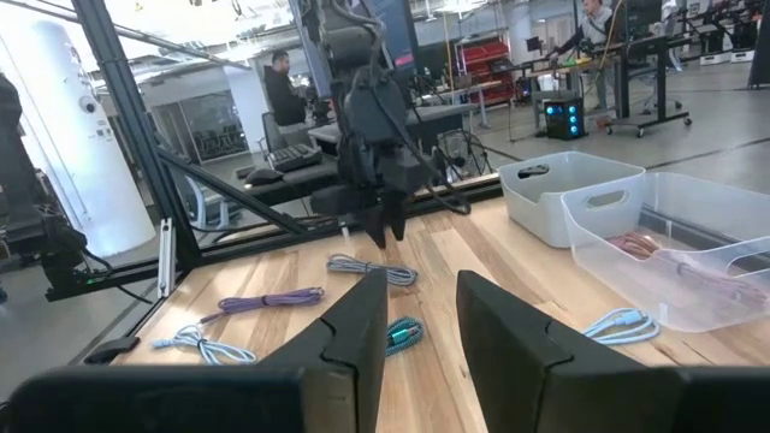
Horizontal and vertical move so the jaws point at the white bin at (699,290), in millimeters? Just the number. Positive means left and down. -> [-244, 109]
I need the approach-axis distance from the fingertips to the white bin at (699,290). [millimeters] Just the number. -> 188
